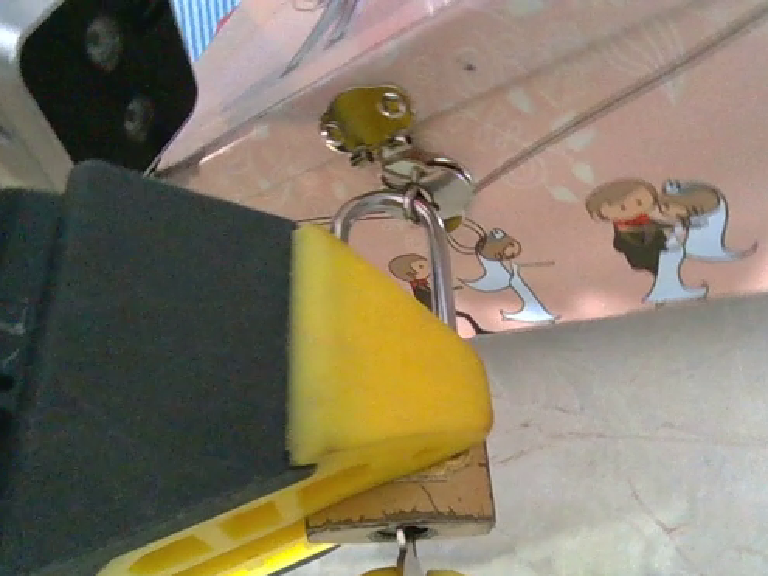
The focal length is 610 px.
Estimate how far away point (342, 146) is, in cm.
13.0
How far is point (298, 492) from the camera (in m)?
0.08
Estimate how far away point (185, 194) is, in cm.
8.4
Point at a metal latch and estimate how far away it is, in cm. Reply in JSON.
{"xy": [373, 115], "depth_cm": 12.0}
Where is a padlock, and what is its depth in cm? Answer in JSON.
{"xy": [424, 497], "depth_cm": 9.2}
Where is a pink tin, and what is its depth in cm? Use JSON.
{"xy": [726, 124], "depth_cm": 10.6}
